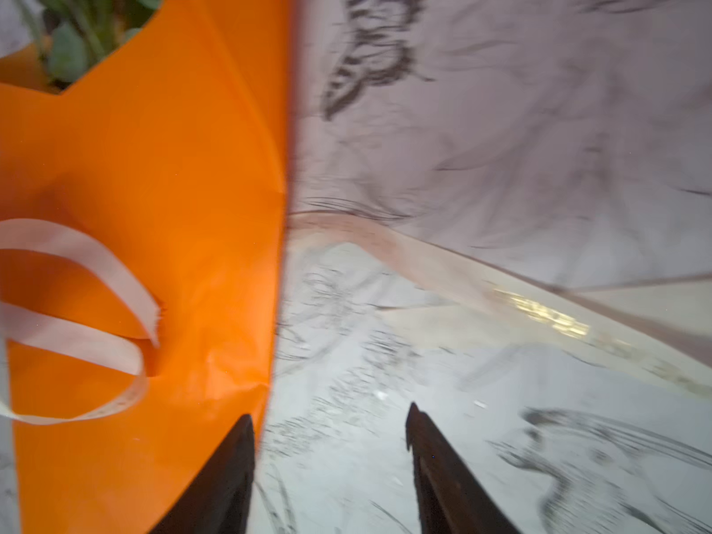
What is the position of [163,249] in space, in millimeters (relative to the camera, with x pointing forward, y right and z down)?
(206, -140, -12)

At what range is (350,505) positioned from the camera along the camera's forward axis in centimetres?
21.9

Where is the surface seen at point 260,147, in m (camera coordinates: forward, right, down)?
(0.177, -0.058, -0.068)

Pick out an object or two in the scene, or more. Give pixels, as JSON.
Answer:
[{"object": "cream printed ribbon", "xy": [64, 338]}]

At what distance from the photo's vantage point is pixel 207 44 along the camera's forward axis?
15.8cm

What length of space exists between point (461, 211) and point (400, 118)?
6.3 cm

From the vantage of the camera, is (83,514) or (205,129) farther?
(83,514)

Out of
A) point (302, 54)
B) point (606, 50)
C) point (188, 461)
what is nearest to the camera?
point (606, 50)

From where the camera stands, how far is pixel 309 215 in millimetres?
202

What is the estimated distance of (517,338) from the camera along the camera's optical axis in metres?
0.180

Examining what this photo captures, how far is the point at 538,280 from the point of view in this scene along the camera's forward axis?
0.174 m

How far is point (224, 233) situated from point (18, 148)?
0.179 metres

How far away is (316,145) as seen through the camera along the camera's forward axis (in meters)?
0.196

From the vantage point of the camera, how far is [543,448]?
0.183 m

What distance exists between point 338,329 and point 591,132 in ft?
0.566

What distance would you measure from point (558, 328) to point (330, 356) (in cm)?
13.5

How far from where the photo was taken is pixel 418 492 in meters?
0.093

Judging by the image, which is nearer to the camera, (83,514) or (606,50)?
(606,50)
